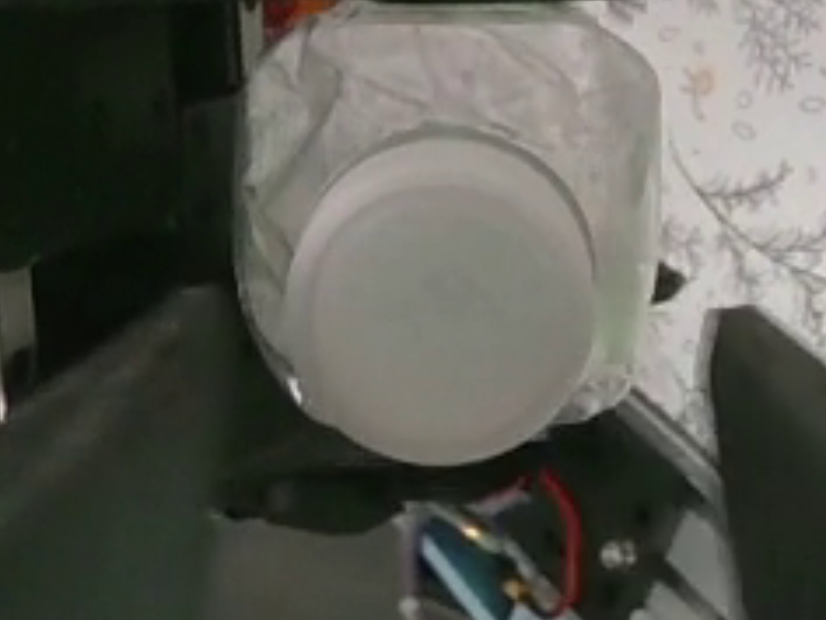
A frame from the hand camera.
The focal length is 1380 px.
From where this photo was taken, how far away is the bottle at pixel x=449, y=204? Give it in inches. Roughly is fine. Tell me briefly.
Relative to the camera, the bottle at pixel x=449, y=204 sits at a depth of 5 in.
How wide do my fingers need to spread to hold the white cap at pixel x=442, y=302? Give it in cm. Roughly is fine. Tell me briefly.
The span of the white cap at pixel x=442, y=302 from edge to edge is 3 cm.
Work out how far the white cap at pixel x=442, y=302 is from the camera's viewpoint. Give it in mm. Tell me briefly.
Measured from the camera, the white cap at pixel x=442, y=302 is 137 mm away.
